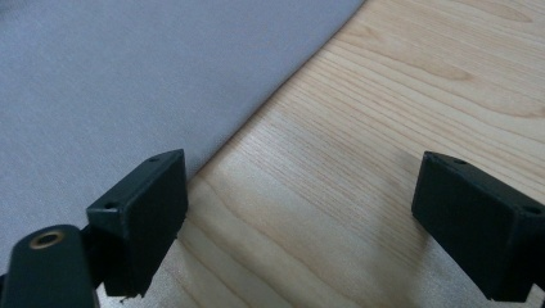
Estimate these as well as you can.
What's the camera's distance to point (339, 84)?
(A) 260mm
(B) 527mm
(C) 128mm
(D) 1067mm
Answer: C
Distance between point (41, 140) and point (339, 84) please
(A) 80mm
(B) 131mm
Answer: B
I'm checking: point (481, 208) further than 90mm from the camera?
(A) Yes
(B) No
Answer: B
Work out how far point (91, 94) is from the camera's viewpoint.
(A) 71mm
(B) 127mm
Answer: B
